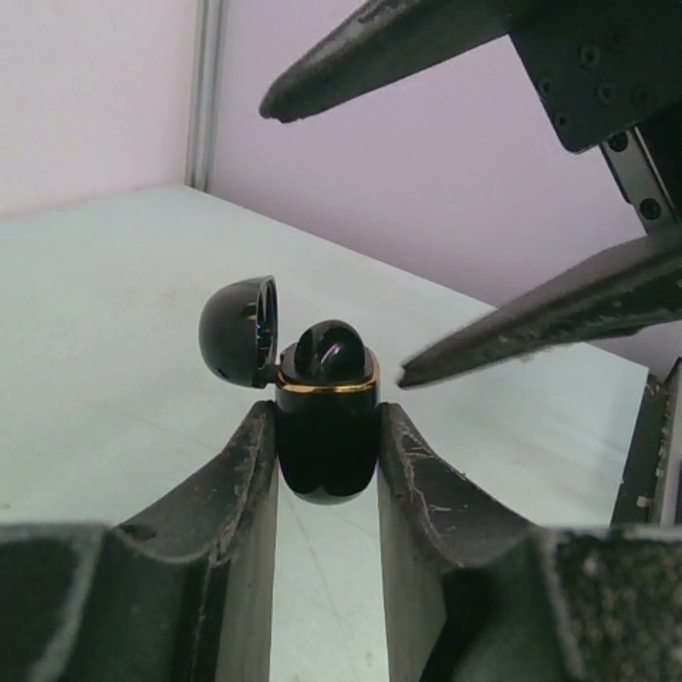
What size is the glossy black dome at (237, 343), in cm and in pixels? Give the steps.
Physical size ~ 2.1 cm
Edges: (237, 282), (237, 384)
Size in pixels = 384 - 282 = 102 px
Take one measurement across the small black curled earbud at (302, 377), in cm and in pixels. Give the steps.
Physical size ~ 5.0 cm
Edges: (239, 283), (370, 478)
Size in pixels = sqrt((370 - 239)**2 + (478 - 283)**2) = 235 px
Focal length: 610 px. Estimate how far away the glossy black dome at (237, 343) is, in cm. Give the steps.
Depth = focal length * physical size / size in pixels = 610 * 2.1 / 102 = 12.6 cm
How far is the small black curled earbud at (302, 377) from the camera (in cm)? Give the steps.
Depth = focal length * physical size / size in pixels = 610 * 5.0 / 235 = 13.0 cm
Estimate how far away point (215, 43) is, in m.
0.851
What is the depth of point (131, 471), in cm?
40.4
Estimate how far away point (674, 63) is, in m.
0.133
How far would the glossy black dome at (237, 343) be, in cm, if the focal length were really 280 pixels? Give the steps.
Depth = focal length * physical size / size in pixels = 280 * 2.1 / 102 = 5.8 cm
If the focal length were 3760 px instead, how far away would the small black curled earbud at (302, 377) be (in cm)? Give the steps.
Depth = focal length * physical size / size in pixels = 3760 * 5.0 / 235 = 80.0 cm
